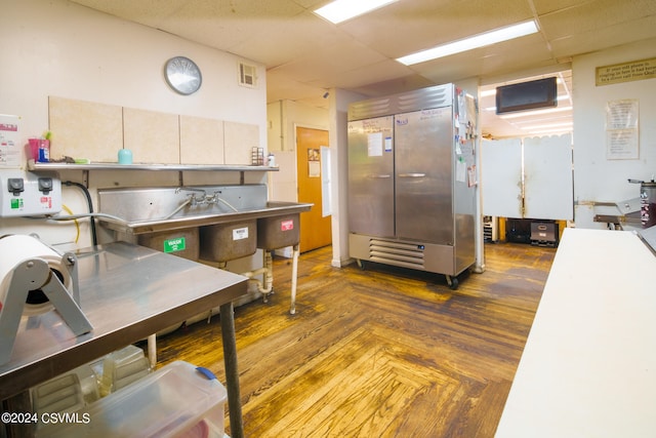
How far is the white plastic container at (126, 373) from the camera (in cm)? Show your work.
Edge pixels: (100, 389), (150, 364)
Real span ≈ 25.1 cm
Apparent span = √((150 − 100)² + (389 − 364)²) = 56 px
Focal length ≈ 330 px
Depth = focal length × real span / apparent span = 330 × 25.1 / 56 = 147.9 cm
